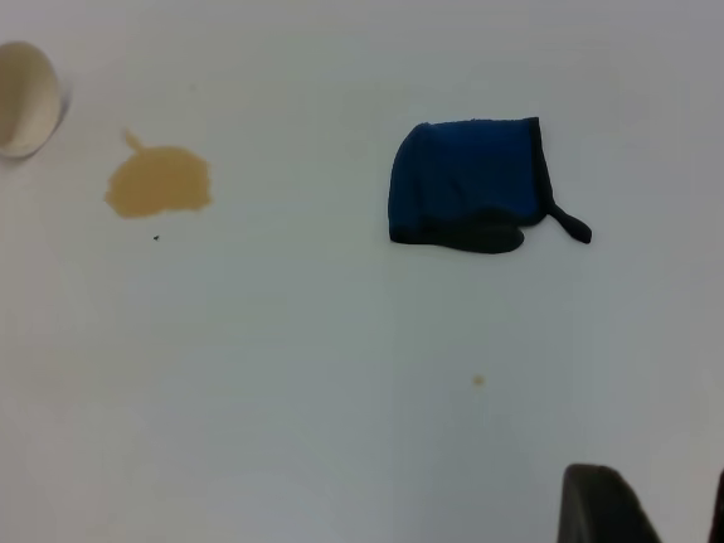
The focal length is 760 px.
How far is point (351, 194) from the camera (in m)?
0.604
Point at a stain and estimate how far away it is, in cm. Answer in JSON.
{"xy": [161, 179], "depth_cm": 61.7}
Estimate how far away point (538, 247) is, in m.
0.573
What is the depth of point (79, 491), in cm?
48.3
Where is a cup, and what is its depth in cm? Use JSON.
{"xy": [13, 103], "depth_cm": 63.1}
